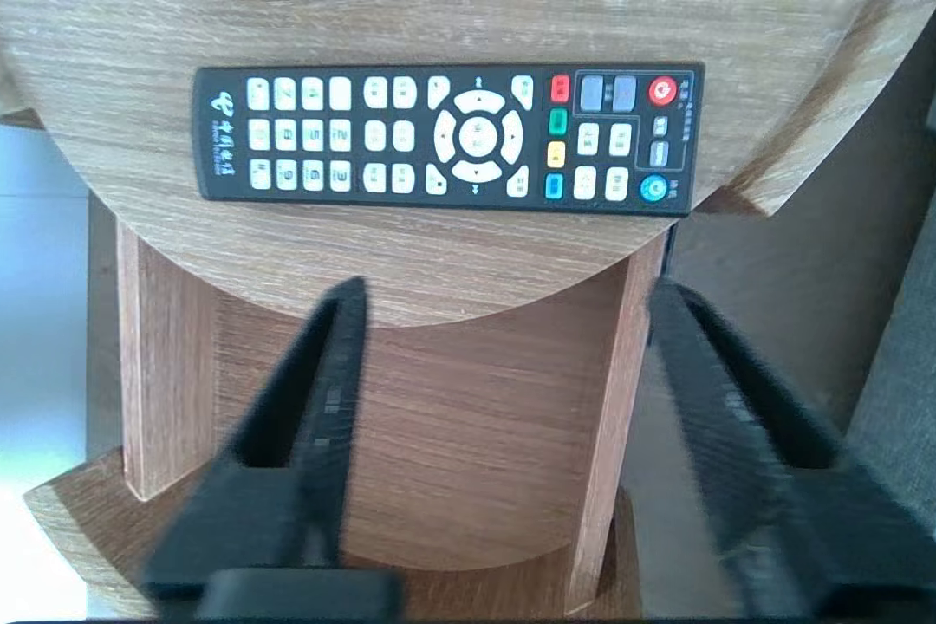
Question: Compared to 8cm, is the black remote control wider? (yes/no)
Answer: No

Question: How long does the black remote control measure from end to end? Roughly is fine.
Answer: 19cm

